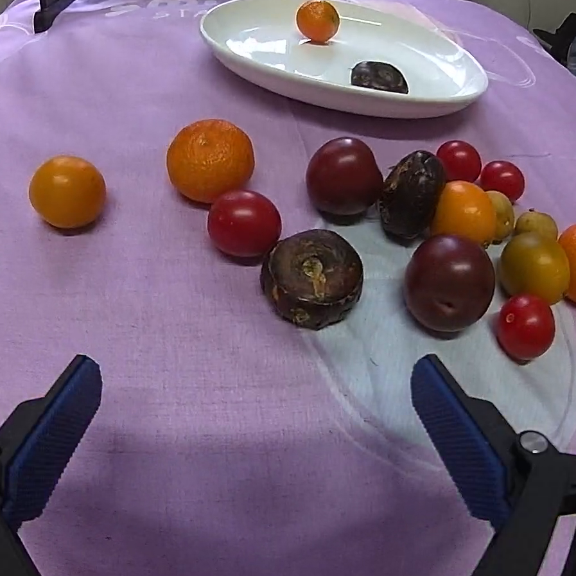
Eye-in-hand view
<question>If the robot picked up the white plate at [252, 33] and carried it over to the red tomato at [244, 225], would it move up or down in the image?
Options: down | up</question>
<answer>down</answer>
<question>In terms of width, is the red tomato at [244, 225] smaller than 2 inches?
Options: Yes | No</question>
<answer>Yes</answer>
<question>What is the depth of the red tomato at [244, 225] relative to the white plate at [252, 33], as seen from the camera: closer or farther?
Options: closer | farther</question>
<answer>closer</answer>
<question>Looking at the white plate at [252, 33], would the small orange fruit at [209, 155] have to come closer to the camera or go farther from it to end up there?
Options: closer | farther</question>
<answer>farther</answer>
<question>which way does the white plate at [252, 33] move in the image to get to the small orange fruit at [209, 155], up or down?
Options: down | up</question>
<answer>down</answer>
